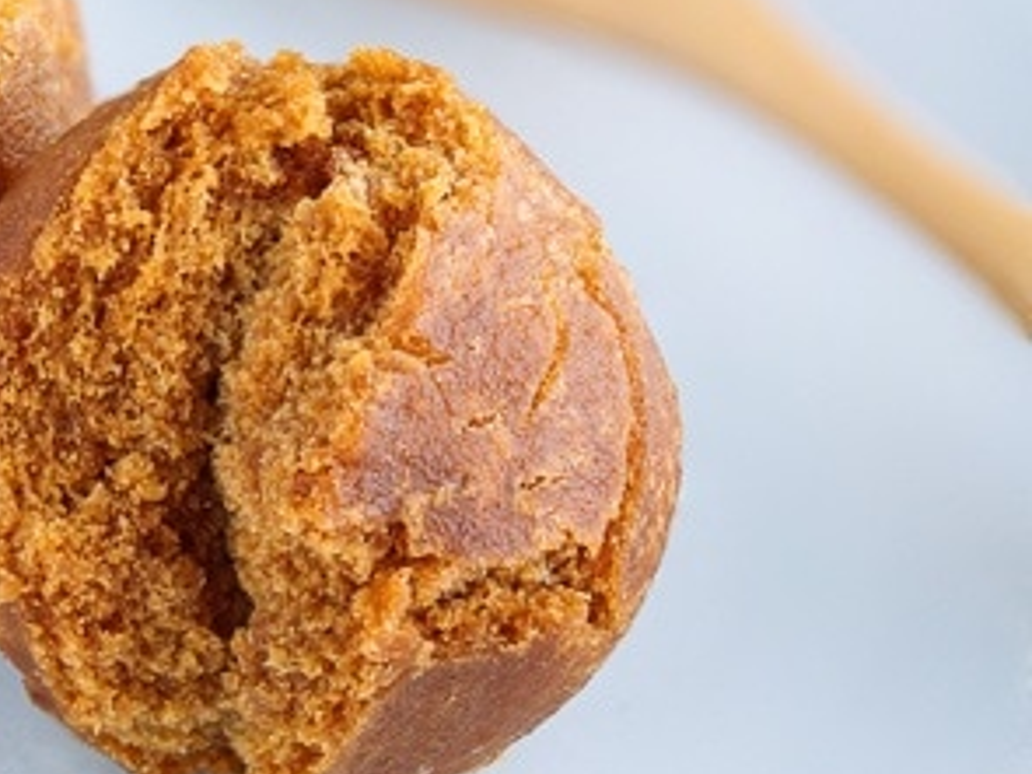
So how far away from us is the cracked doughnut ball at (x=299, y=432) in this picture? 299 mm from the camera.
